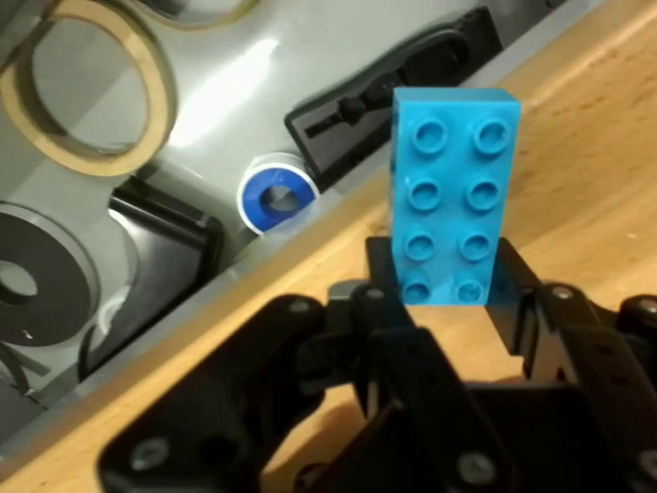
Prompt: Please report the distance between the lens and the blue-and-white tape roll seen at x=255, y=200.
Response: approximately 12.4 inches

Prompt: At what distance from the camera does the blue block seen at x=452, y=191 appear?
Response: approximately 5.7 inches

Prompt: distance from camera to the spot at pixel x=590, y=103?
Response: approximately 6.2 inches

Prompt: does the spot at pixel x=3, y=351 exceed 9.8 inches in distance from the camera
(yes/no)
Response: yes

